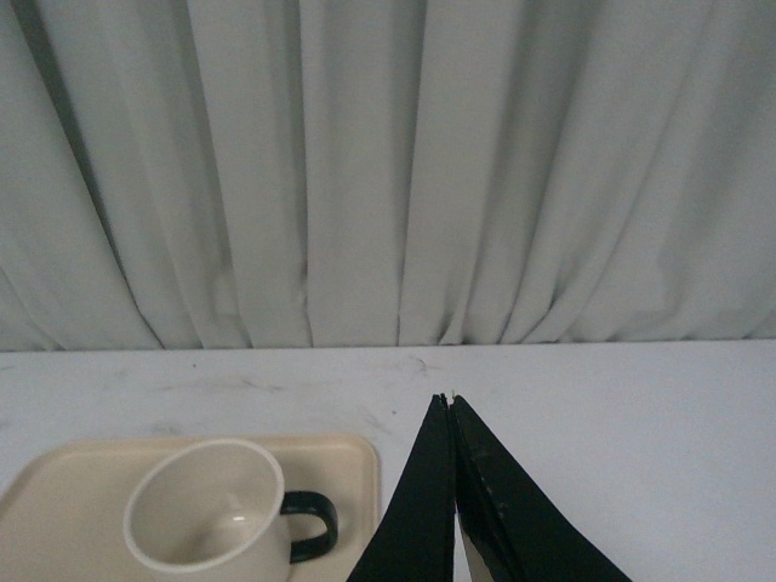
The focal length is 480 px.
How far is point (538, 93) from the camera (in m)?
0.405
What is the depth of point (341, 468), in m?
0.425
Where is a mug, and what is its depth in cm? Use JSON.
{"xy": [203, 515], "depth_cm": 37.1}
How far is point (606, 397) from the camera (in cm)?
50.2
